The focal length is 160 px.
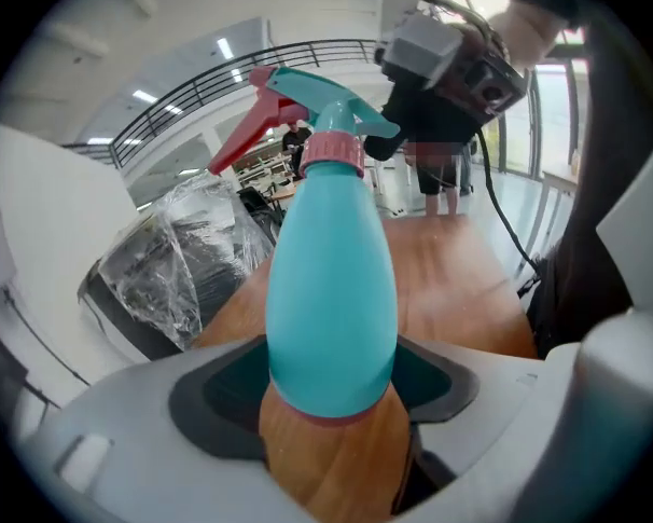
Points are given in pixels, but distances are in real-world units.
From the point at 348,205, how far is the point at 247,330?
31.3 cm

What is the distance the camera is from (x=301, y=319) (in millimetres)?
61

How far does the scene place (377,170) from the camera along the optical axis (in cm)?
263.1

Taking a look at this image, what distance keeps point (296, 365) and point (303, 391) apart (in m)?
0.016

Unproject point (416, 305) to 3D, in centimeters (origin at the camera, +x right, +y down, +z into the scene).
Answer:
(13.8, 6.9, 22.7)

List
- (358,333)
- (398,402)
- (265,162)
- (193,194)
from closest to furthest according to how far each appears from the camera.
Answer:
1. (358,333)
2. (398,402)
3. (193,194)
4. (265,162)

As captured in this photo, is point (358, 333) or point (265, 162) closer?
point (358, 333)

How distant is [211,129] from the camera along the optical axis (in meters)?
2.200

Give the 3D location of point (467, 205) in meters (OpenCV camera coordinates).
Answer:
(2.016, -0.797, 1.823)

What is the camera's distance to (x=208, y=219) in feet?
1.433

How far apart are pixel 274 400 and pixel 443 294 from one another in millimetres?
292

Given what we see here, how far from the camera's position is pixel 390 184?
3094 millimetres

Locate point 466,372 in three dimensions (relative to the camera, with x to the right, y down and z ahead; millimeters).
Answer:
(44, 36, 36)

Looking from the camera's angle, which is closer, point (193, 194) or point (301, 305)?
point (301, 305)

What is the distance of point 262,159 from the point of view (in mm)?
3188

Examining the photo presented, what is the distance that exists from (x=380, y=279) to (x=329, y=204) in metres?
0.036

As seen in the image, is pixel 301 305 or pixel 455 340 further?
pixel 455 340

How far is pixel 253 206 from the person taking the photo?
1.340 metres

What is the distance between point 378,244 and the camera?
0.065 m

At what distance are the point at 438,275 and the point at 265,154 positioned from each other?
4116mm

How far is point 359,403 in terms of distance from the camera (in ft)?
0.201

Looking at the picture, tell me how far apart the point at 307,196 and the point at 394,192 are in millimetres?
3145

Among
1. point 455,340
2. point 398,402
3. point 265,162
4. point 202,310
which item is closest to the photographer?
point 398,402
